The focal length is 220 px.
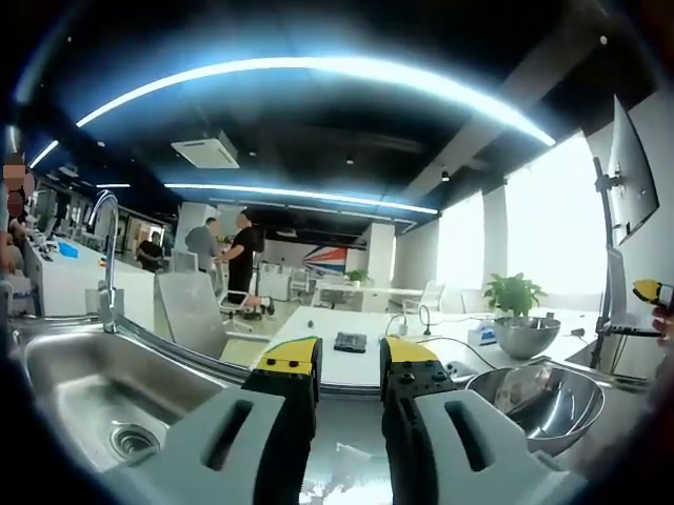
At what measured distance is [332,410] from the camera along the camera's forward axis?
0.269 m

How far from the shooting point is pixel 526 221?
2.470 meters

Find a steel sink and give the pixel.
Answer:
(79, 395)

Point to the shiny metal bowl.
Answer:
[537,405]

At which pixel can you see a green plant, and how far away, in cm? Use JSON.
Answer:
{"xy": [514, 298], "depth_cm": 87.8}

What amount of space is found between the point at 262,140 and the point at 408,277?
5.148 m

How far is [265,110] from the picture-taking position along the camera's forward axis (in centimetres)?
241.5

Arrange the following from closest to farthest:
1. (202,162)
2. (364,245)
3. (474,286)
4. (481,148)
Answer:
(481,148)
(202,162)
(474,286)
(364,245)

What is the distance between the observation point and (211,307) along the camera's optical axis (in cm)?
95.5

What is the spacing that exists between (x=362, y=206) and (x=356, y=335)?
185.59 inches

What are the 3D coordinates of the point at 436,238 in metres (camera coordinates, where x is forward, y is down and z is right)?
(5.302, -0.064, 2.348)

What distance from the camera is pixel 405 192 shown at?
4491mm

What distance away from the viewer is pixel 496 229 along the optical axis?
3.146m

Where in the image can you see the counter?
[349,458]

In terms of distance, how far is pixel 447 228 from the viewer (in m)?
4.896

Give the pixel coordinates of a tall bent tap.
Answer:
(107, 253)

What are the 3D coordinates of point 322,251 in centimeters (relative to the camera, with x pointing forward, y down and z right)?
(559.5, 28.0, -52.8)

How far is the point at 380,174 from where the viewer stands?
3.983m

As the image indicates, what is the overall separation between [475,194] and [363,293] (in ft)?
9.815

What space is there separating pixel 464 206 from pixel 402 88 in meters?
3.087

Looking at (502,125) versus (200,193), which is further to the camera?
(200,193)

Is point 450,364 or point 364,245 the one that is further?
point 364,245
